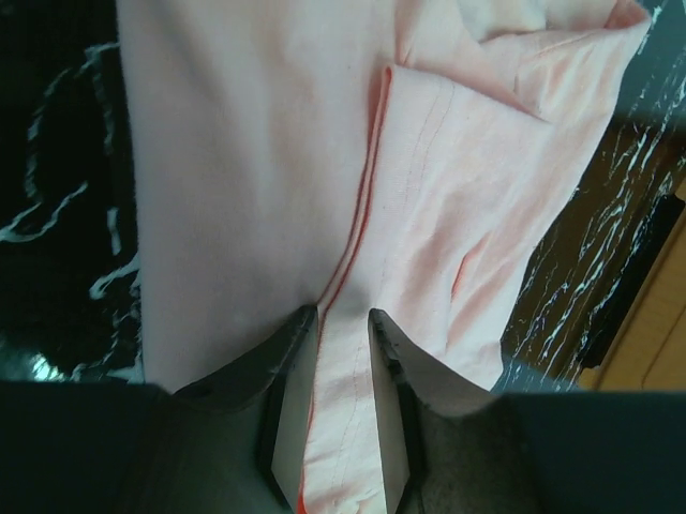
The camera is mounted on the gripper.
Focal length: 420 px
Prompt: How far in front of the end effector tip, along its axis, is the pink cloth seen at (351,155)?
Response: 3.2 centimetres

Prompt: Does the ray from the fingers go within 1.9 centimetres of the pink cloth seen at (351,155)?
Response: no

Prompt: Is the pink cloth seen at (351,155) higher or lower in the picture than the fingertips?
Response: higher

